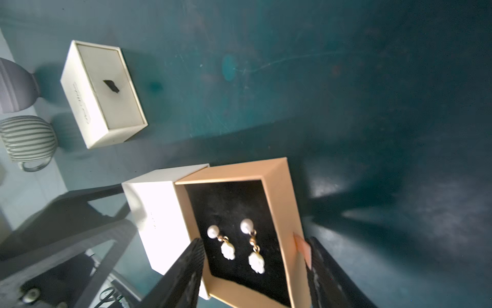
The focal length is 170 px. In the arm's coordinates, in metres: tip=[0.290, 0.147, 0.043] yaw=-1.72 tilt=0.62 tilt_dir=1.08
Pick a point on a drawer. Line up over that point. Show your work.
Drawer: at (277, 191)
Going straight down, the gripper lands at: (265, 230)
Gap right in the picture ≈ 0.009 m
Gap up in the picture ≈ 0.031 m
Picture right, in the arm's axes = (cos(yaw), sin(yaw)) = (cos(-1.72), sin(-1.72)) = (-0.149, -0.989)
Picture up, in the arm's axes = (-sin(yaw), cos(yaw)) = (0.989, -0.149)
Move = gap right * picture right + gap up * picture up = 0.009 * (-0.149, -0.989) + 0.031 * (0.989, -0.149) = (0.029, -0.014) m
Goal = tip + move = (0.290, 0.147) + (0.029, -0.014) = (0.319, 0.133) m
Length of the move = sqrt(0.029^2 + (-0.014)^2) = 0.032 m
Lined up to begin with (within 0.02 m)? 0.032 >= 0.02, so no
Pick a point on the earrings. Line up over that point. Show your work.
Earrings: at (256, 262)
Going straight down, the gripper lands at: (265, 230)
Gap right in the picture ≈ -0.004 m
Gap up in the picture ≈ -0.022 m
Picture right, in the arm's axes = (cos(yaw), sin(yaw)) = (cos(-1.72), sin(-1.72)) = (-0.149, -0.989)
Picture up, in the arm's axes = (-sin(yaw), cos(yaw)) = (0.989, -0.149)
Move = gap right * picture right + gap up * picture up = -0.004 * (-0.149, -0.989) + (-0.022) * (0.989, -0.149) = (-0.021, 0.007) m
Goal = tip + move = (0.290, 0.147) + (-0.021, 0.007) = (0.269, 0.154) m
Length of the move = sqrt((-0.021)^2 + 0.007^2) = 0.022 m
Lined up to begin with (within 0.02 m)? 0.022 >= 0.02, so no
